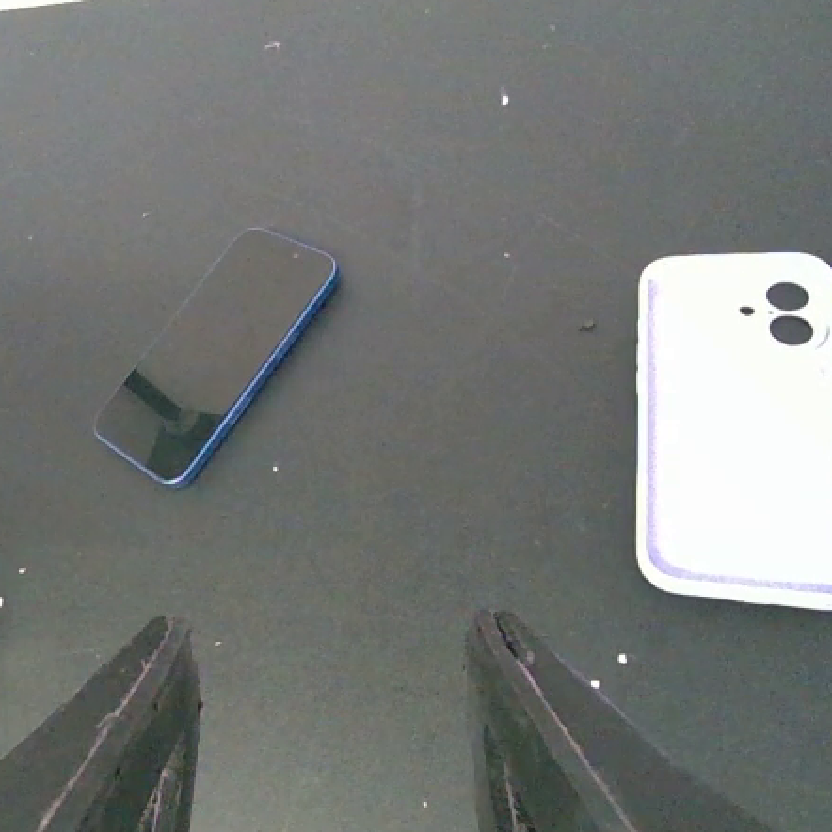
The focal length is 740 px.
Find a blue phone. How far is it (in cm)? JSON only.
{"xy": [253, 304], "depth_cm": 39.5}
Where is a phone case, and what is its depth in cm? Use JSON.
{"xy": [752, 482], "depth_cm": 28.2}
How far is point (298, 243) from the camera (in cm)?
40.5
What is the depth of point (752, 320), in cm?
31.2
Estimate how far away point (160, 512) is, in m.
0.36
